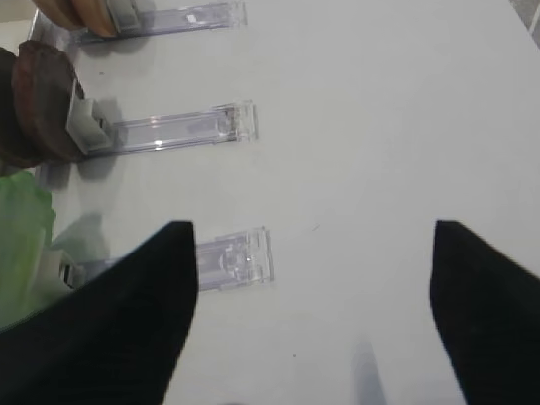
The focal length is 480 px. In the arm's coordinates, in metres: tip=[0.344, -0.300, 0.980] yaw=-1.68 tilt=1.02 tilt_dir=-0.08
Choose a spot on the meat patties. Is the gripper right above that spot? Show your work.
Meat patties: pixel (40, 99)
Where the gripper would land: (329, 403)
Error right in the image ≈ -0.190 m
Error up in the image ≈ 0.173 m
Image right, in the arm's axes = (cos(yaw), sin(yaw)) = (cos(-1.68), sin(-1.68)) = (-0.109, -0.994)
Image up, in the arm's axes = (-sin(yaw), cos(yaw)) = (0.994, -0.109)
Move = error right × image right + error up × image up = -0.190 × (-0.109, -0.994) + 0.173 × (0.994, -0.109) = (0.193, 0.170) m
Goal = tip + move = (0.344, -0.300) + (0.193, 0.170) = (0.537, -0.130) m
Distance to move = √(0.193² + 0.170²) = 0.257 m
Lined up (within 0.02 m)? 0.257 ≥ 0.02, so no
